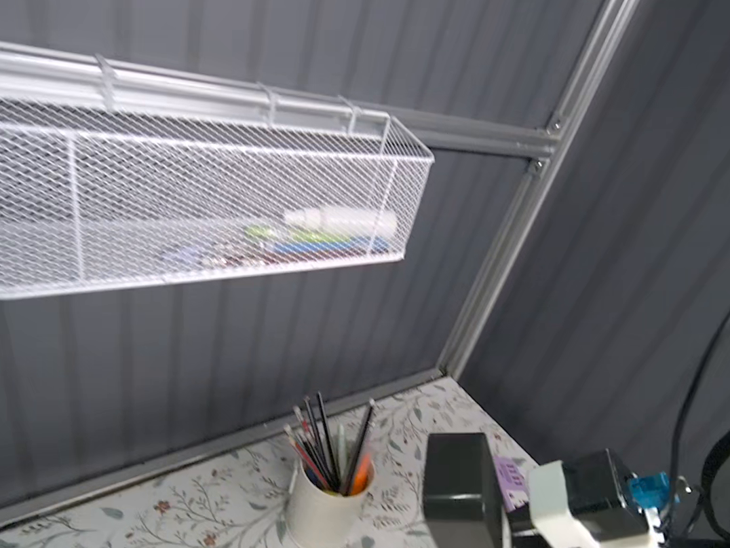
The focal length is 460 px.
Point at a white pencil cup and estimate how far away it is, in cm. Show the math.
Location: (320, 513)
Edge pixels: (287, 503), (358, 516)
Span in the image = sqrt((358 - 287)^2 + (516 - 503)^2) = 72 px
Physical span: about 9.0 cm
Depth = focal length * physical span / span in the image = 460 * 9.0 / 72 = 57.5 cm
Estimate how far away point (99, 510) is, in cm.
56.2
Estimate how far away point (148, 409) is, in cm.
60.2
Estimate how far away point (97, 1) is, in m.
0.341
